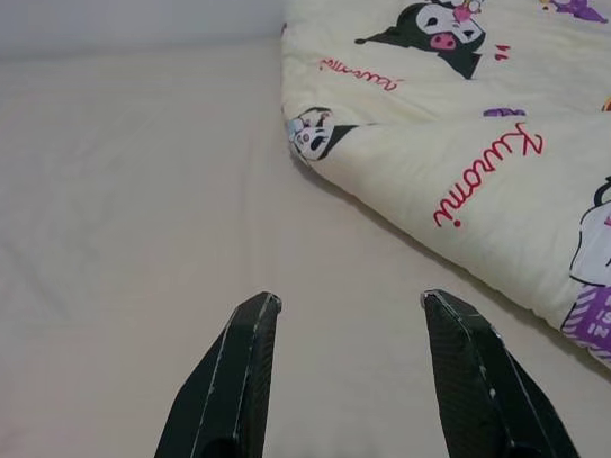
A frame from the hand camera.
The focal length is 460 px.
- Which sits further from the lens, the point at column 496, row 434 or the point at column 341, row 32?
(1) the point at column 496, row 434
(2) the point at column 341, row 32
- (2) the point at column 341, row 32
- Which sits further from the lens, the point at column 300, row 284 or the point at column 84, row 456?
(1) the point at column 300, row 284
(2) the point at column 84, row 456
- (1) the point at column 300, row 284
- Which sits further from the lens, the point at column 477, row 111 or the point at column 75, row 102?
(1) the point at column 477, row 111
(2) the point at column 75, row 102
- (2) the point at column 75, row 102
- How far is the point at column 80, row 113 from me, looking through this camera?
(1) 164.9cm
(2) 80.0cm
- (2) 80.0cm
- Tell me the distance between the point at column 496, row 434 and the point at column 477, row 111.
(1) 62.9cm
(2) 38.5cm
- (1) 62.9cm
